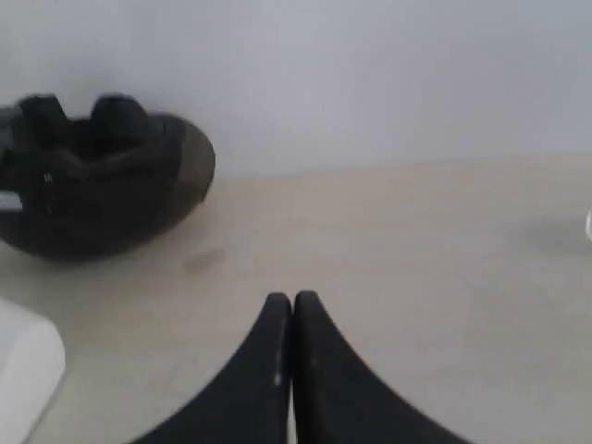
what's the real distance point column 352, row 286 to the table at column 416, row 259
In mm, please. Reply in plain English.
My estimate is 78mm.
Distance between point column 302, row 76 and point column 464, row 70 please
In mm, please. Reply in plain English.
They're about 217mm apart.
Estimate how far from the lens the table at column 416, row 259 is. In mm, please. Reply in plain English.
About 473mm.
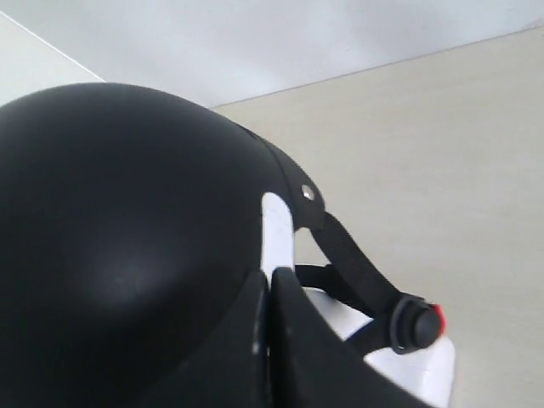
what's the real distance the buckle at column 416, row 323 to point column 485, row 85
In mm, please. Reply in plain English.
My estimate is 359mm.
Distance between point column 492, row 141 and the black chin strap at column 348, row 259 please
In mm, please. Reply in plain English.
They're about 304mm apart.
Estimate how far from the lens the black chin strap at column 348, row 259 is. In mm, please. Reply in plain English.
About 230mm.
